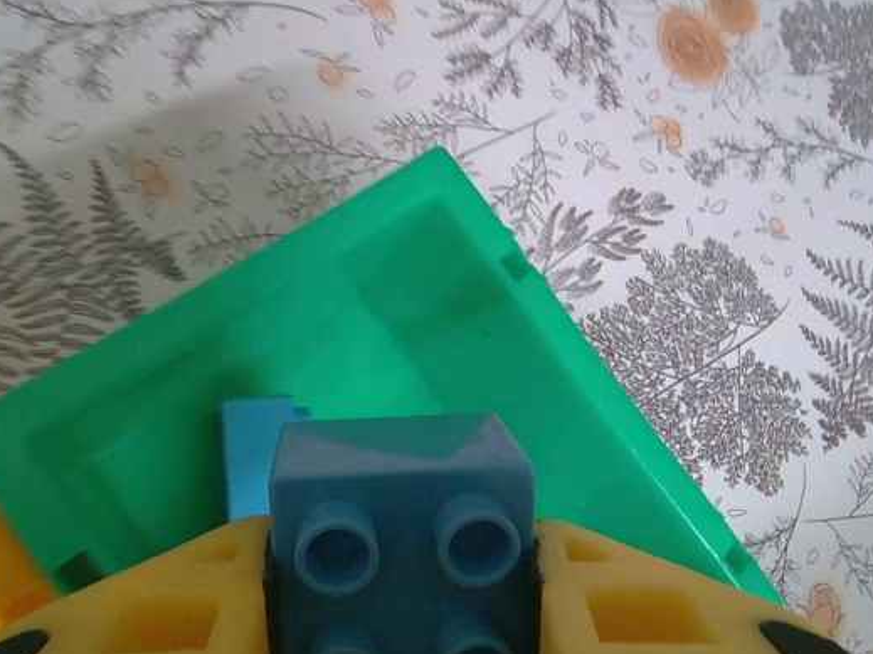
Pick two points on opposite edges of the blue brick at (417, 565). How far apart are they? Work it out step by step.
Real size ~ 3.1 cm
Opposite edges: (271, 565), (534, 565)
Size in the image = 534 - 271 = 263 px
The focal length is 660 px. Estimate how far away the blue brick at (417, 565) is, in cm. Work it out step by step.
Depth = focal length * real size / size in the image = 660 * 3.1 / 263 = 7.8 cm
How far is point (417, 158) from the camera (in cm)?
15.7
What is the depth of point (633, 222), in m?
0.272
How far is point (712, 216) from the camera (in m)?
0.286
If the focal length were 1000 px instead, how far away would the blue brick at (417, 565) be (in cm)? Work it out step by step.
Depth = focal length * real size / size in the image = 1000 * 3.1 / 263 = 11.8 cm
